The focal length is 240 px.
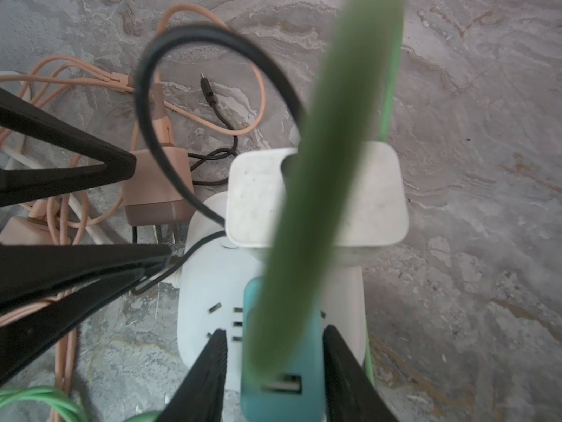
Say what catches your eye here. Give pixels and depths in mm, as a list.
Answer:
- teal plug (312, 365): 74 mm
- white socket (210, 285): 127 mm
- white charger (261, 204): 75 mm

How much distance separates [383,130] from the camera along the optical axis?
0.564 ft

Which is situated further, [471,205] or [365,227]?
[471,205]

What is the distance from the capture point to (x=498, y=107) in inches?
6.52

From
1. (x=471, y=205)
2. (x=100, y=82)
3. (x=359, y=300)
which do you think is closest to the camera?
(x=359, y=300)

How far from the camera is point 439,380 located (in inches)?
5.13

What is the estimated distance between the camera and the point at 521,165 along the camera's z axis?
154 mm

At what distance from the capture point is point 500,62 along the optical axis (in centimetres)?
17.4

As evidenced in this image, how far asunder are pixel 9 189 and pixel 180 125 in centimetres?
11.5

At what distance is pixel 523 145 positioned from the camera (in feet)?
0.52

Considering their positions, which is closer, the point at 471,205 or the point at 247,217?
the point at 247,217

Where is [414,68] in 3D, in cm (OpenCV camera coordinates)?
(10.0, -10.1, 18.2)

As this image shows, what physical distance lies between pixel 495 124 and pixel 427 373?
0.15m

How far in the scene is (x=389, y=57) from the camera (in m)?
0.18

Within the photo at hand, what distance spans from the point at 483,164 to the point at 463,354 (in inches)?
4.20

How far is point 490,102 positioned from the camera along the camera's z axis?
167 millimetres

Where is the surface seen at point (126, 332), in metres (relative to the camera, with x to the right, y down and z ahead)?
(-0.106, 0.077, 0.156)

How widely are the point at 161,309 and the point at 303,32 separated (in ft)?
0.78
